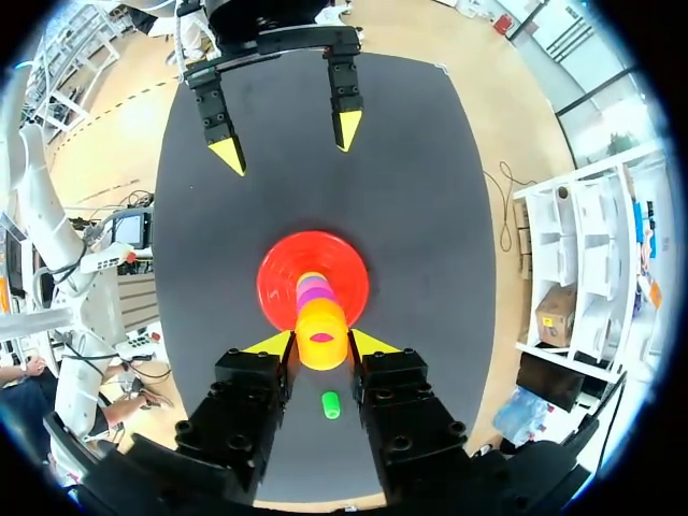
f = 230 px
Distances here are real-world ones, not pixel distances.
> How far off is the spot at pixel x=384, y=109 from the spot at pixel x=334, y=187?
Around 203 mm, point to point.
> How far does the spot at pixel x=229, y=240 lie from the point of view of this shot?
Roughly 347 mm from the viewpoint.
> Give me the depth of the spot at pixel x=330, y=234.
341 mm.
